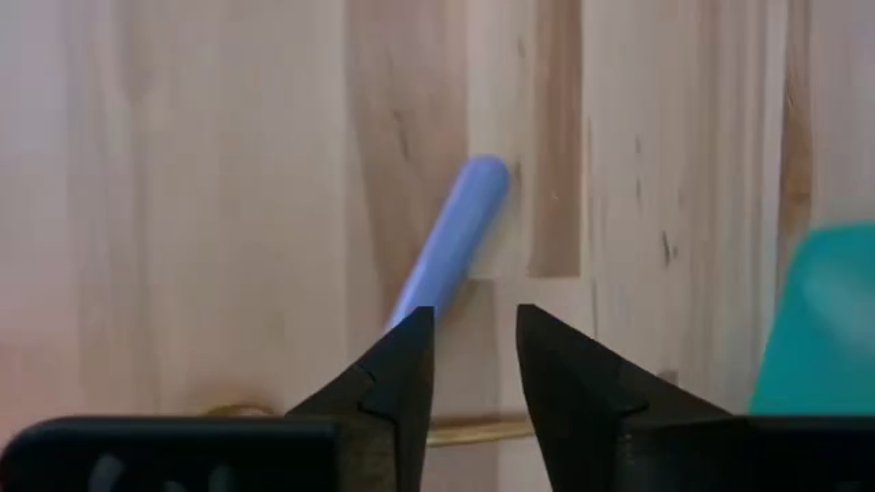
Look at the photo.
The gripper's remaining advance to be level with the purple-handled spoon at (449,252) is 2.0 inches.
